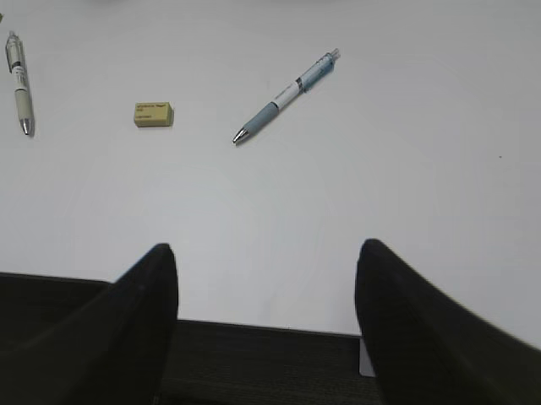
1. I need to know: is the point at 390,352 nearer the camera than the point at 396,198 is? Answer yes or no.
Yes
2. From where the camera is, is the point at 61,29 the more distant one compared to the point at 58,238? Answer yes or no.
Yes
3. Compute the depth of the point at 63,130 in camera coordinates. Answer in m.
The range from the camera to the point at 63,130 is 0.398 metres.
